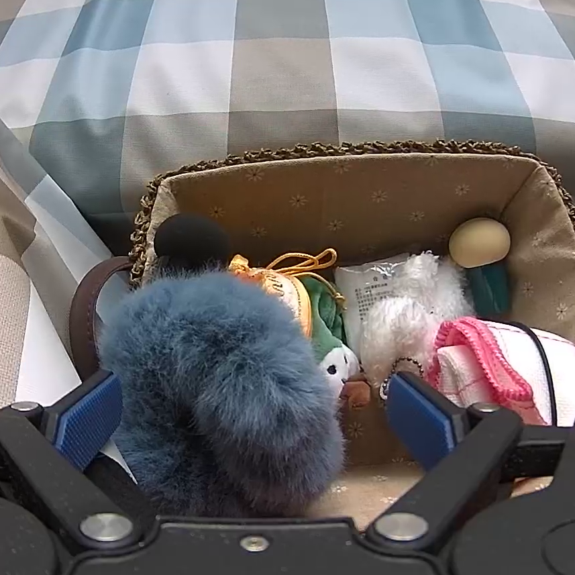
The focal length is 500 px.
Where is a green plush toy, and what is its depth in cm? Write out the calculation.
Location: (339, 363)
Endpoints: (310, 275), (344, 382)
Span in pixels = √((344 - 310)² + (382 - 275)²) = 112 px
Physical span ≈ 6.1 cm
Distance = focal length · physical span / span in pixels = 500 · 6.1 / 112 = 27.2 cm
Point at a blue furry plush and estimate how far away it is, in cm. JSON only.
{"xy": [231, 427], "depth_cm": 15.4}
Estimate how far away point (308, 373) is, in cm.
16.1
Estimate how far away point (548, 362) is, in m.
0.20
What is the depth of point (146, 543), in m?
0.06
